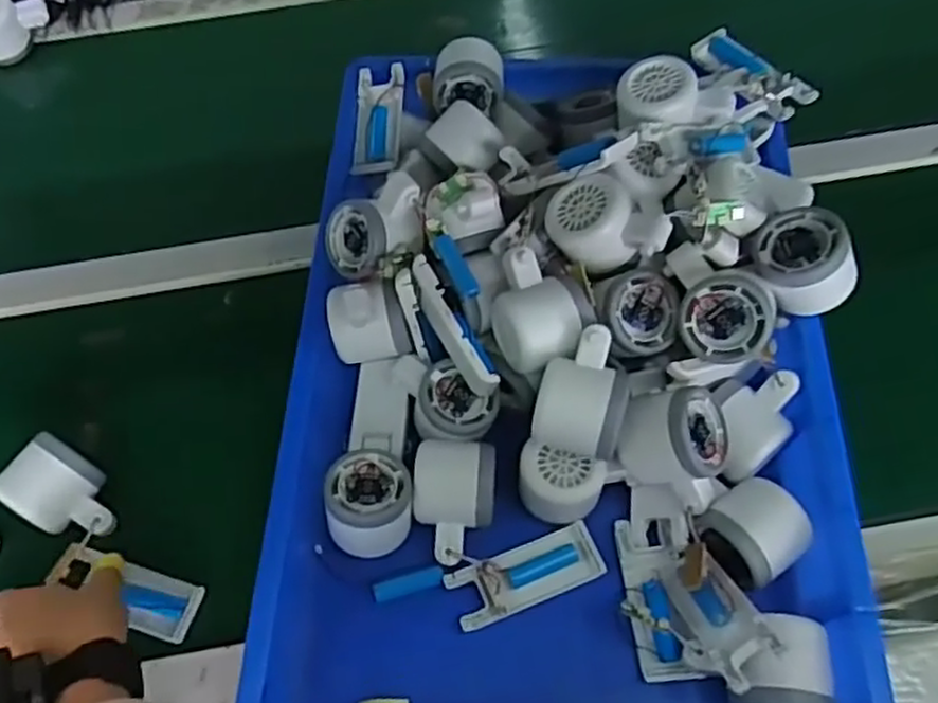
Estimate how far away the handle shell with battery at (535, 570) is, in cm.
52.7
